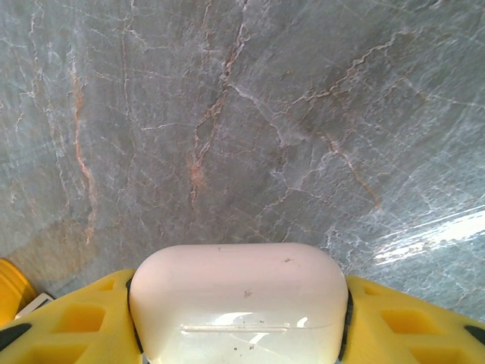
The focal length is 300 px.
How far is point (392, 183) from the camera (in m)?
0.127
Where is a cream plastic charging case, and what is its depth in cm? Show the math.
Location: (255, 303)
Opposite edges: (130, 303), (346, 303)
Span in pixels = 346 − 130 = 216 px
Real span ≈ 5.2 cm
Distance = focal length × real span ÷ span in pixels = 300 × 5.2 ÷ 216 = 7.2 cm
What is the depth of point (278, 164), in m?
0.149
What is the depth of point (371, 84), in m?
0.114
